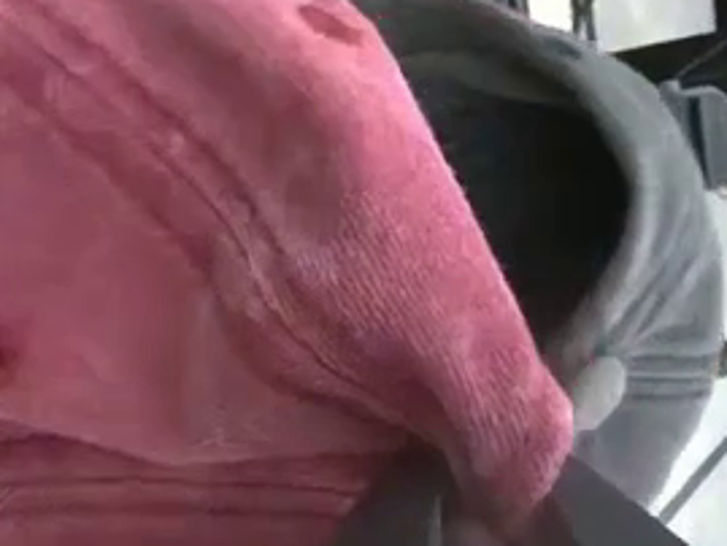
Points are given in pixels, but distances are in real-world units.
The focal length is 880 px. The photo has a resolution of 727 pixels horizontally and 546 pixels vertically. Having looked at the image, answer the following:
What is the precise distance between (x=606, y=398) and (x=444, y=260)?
0.04 meters

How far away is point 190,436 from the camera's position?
0.382 feet

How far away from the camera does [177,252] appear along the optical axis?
0.12 metres

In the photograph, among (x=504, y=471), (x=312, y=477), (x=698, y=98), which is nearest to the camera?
(x=504, y=471)

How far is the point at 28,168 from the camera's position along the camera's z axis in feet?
0.39

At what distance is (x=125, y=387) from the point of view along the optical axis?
4.61 inches

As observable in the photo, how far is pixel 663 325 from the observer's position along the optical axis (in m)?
0.13

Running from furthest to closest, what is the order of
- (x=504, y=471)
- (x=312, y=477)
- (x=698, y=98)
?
1. (x=698, y=98)
2. (x=312, y=477)
3. (x=504, y=471)

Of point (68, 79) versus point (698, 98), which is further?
point (698, 98)

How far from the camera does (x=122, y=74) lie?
11.6 centimetres

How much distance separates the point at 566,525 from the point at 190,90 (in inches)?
2.79

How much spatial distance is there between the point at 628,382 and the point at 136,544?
0.242 feet

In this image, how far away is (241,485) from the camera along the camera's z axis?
118 mm

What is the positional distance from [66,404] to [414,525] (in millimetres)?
57

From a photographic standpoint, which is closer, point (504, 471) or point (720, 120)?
point (504, 471)

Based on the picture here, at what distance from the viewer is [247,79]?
0.366 ft

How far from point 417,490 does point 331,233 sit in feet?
0.10

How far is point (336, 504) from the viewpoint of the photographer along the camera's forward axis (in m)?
0.12

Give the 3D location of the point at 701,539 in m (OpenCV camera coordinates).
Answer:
(1.352, 1.064, 3.381)

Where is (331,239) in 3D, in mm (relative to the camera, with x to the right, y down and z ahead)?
(-4, -4, 103)

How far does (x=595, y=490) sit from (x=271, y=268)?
4.7cm

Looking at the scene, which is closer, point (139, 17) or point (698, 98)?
point (139, 17)

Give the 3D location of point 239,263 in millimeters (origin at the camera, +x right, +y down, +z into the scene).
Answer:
(-16, -1, 112)
